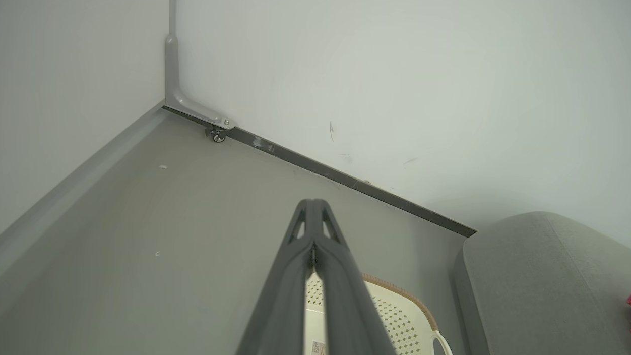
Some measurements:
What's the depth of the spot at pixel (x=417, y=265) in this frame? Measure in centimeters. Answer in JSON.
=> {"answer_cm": 77.4}
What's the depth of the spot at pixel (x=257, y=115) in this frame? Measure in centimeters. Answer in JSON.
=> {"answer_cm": 80.7}
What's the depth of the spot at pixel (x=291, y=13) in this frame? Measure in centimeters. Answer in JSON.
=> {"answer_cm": 61.1}
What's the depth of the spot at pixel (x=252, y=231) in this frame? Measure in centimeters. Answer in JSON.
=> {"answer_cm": 64.9}
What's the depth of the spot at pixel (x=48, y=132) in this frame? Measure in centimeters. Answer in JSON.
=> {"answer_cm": 44.0}
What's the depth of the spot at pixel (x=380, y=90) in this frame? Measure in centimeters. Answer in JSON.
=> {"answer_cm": 68.0}
